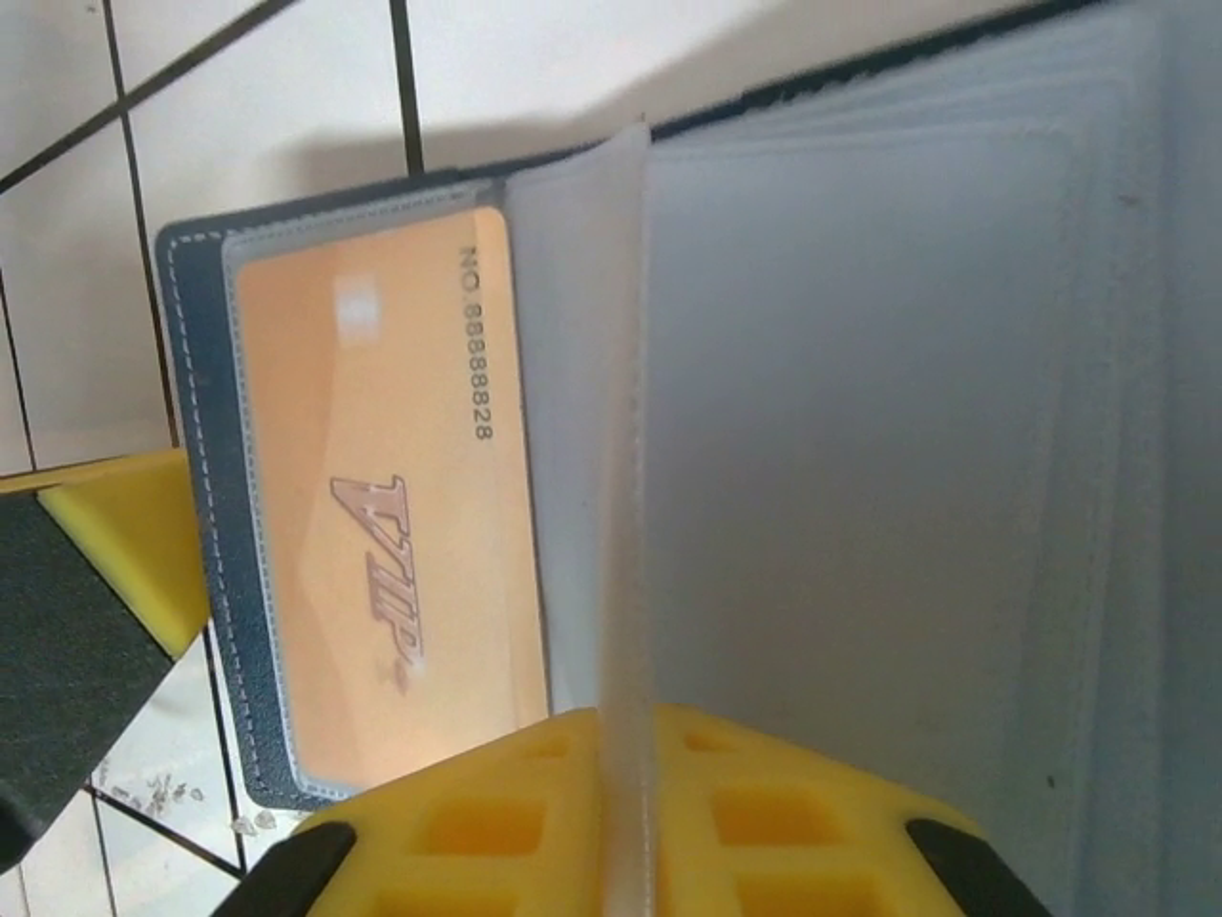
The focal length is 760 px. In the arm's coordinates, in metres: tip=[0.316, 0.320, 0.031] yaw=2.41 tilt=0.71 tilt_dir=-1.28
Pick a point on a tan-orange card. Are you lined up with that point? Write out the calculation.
Tan-orange card: pixel (373, 518)
Going straight down, the gripper lands at: (698, 696)
Error right in the picture ≈ -0.043 m
Error up in the picture ≈ 0.024 m
Picture right, in the arm's axes = (cos(yaw), sin(yaw)) = (cos(2.41), sin(2.41)) = (-0.744, 0.668)
Picture up, in the arm's axes = (-sin(yaw), cos(yaw)) = (-0.668, -0.744)
Move = error right × picture right + error up × picture up = -0.043 × (-0.744, 0.668) + 0.024 × (-0.668, -0.744) = (0.016, -0.047) m
Target = tip + move = (0.316, 0.320) + (0.016, -0.047) = (0.332, 0.273) m
Length of the move = √(0.016² + (-0.047)²) = 0.050 m
Lined up (within 0.02 m)? 0.050 ≥ 0.02, so no
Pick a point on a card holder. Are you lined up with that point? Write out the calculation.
Card holder: pixel (197, 383)
Going straight down, the gripper lands at: (698, 696)
Error right in the picture ≈ -0.078 m
Error up in the picture ≈ 0.045 m
Picture right, in the arm's axes = (cos(yaw), sin(yaw)) = (cos(2.41), sin(2.41)) = (-0.744, 0.668)
Picture up, in the arm's axes = (-sin(yaw), cos(yaw)) = (-0.668, -0.744)
Move = error right × picture right + error up × picture up = -0.078 × (-0.744, 0.668) + 0.045 × (-0.668, -0.744) = (0.028, -0.086) m
Target = tip + move = (0.316, 0.320) + (0.028, -0.086) = (0.344, 0.234) m
Length of the move = √(0.028² + (-0.086)²) = 0.090 m
Lined up (within 0.02 m)? 0.090 ≥ 0.02, so no
